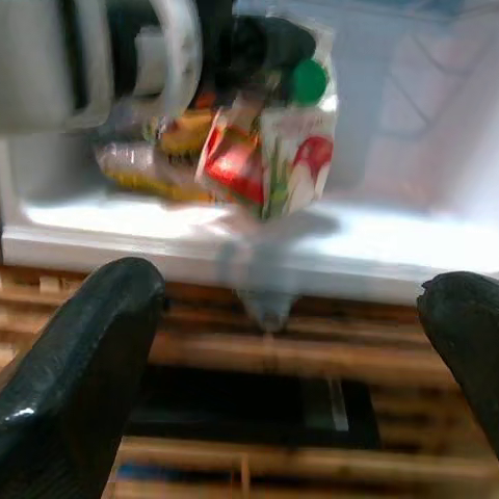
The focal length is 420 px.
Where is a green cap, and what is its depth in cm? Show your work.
Pixel: (310, 75)
Endpoints: (310, 59), (310, 105)
Span in the image = 105 - 59 = 46 px
Real span ≈ 2.7 cm
Distance from the camera = focal length * real span / span in the image = 420 * 2.7 / 46 = 24.7 cm
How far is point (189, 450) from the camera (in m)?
0.376
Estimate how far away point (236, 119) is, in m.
0.269
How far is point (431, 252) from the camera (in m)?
0.323
